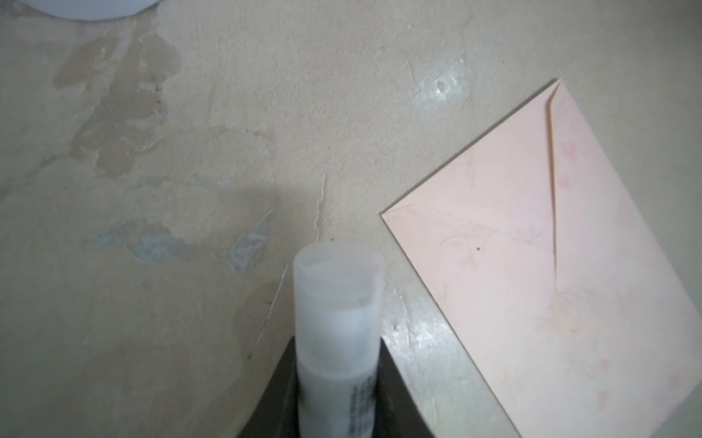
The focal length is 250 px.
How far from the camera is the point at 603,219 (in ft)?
0.40

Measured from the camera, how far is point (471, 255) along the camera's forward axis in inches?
4.49

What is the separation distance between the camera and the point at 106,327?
0.317 feet

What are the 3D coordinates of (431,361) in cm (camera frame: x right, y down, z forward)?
(4.2, 6.3, 11.0)

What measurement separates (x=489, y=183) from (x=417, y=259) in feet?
0.16

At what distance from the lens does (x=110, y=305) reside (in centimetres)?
9.7

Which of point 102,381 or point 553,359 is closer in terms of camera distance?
point 102,381

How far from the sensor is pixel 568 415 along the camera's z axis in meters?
0.12

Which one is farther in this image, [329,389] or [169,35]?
[169,35]

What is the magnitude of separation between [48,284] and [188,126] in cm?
7.8

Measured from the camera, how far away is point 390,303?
109 millimetres

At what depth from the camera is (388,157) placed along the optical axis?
0.11 metres

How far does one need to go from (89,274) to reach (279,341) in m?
0.08

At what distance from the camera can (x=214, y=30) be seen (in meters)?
0.11

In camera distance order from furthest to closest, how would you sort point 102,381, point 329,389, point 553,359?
1. point 553,359
2. point 102,381
3. point 329,389

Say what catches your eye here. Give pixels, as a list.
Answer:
- glue stick (336, 299)

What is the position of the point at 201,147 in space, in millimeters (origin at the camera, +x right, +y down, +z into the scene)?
(-57, -25, 103)

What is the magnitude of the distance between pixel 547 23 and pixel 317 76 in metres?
0.12
